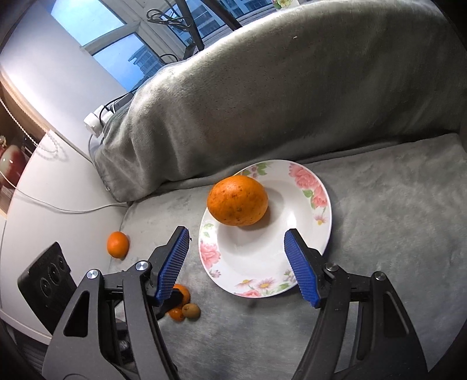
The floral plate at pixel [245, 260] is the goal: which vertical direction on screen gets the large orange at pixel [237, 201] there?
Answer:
down
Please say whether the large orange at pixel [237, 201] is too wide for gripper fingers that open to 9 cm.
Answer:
no
